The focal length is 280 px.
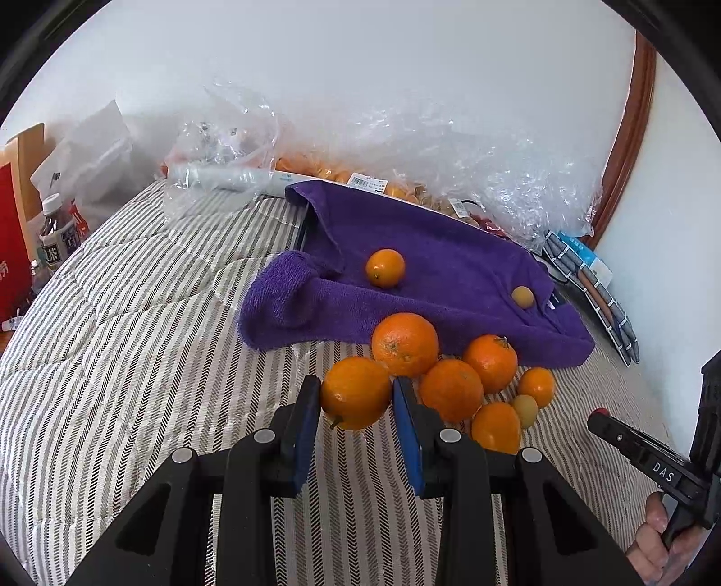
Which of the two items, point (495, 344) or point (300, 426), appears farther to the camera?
point (495, 344)

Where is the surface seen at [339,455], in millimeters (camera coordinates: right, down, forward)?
(-9, 73, 128)

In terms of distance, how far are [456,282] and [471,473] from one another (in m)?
0.247

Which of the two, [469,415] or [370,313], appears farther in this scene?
[370,313]

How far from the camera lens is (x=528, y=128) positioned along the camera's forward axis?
1.232ft

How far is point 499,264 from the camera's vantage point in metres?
0.347

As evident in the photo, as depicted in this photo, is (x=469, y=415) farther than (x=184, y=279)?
No

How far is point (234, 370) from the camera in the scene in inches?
5.77

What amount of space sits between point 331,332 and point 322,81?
43.2 centimetres

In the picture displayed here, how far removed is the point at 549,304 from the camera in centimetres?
30.4

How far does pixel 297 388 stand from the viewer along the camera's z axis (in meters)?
0.150

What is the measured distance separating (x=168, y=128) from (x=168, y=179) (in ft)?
0.961

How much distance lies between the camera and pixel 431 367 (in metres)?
0.160

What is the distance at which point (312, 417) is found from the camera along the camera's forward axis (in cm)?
9.2

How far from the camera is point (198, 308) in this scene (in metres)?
0.170

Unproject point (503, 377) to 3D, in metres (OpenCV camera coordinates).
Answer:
(0.101, 0.044, 0.167)

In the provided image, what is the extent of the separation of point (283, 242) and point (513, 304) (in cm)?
25.7
